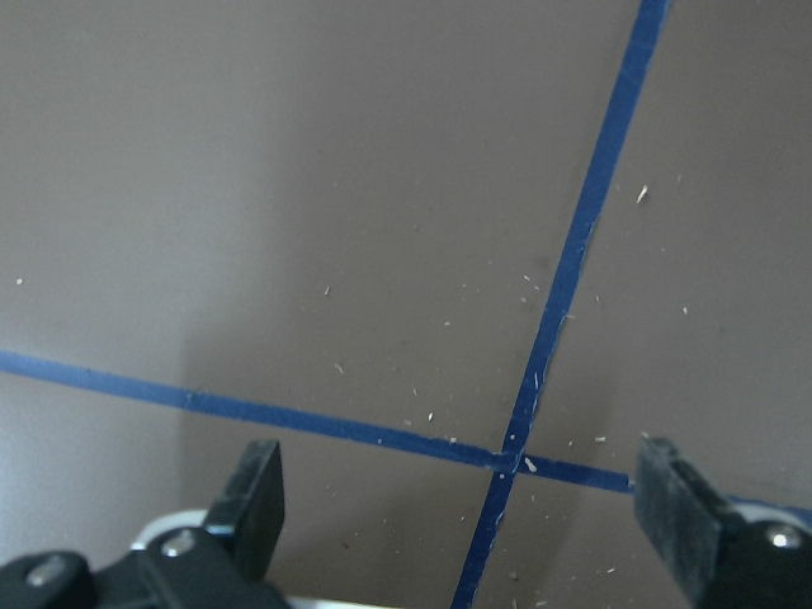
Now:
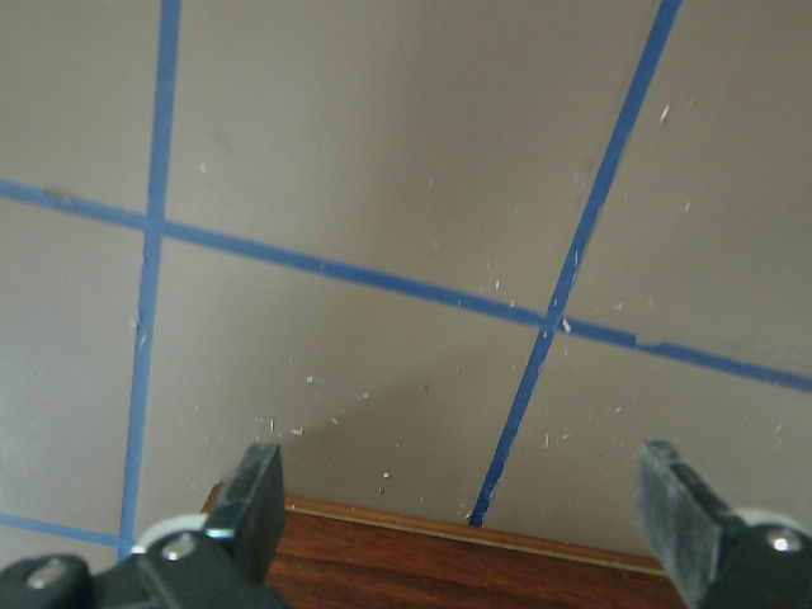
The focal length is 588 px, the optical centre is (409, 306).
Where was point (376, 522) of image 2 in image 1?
out of view
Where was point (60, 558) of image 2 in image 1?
on the gripper
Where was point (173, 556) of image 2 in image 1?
on the gripper
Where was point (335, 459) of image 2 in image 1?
hidden
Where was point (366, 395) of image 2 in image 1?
hidden
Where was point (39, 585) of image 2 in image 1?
on the gripper
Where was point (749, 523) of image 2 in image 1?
on the gripper
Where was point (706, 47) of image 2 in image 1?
out of view
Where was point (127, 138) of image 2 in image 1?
out of view
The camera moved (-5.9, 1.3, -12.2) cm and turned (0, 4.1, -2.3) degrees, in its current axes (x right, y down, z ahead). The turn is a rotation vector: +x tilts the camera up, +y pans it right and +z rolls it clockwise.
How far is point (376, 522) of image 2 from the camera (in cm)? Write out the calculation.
Same point in image 1: out of view, so can't triangulate
Depth by eye: about 40.3 cm
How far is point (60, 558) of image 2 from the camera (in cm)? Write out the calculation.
Same point in image 1: it moves with the camera, so can't triangulate
Depth by eye: about 9.3 cm
